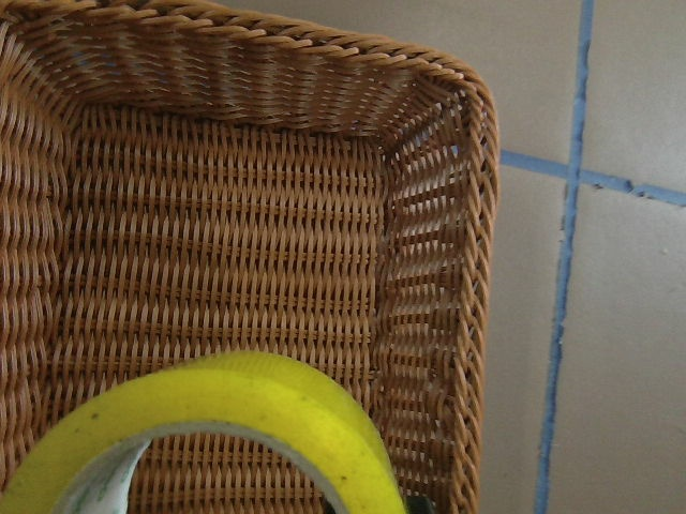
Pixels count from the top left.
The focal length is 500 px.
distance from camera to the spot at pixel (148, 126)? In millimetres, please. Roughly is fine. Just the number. 270
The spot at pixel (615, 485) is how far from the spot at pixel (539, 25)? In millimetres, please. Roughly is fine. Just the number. 319
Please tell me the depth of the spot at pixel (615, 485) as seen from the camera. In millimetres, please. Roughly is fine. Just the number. 337
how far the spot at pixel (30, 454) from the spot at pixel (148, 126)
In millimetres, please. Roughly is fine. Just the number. 192
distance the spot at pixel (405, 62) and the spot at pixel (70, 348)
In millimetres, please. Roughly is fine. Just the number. 222
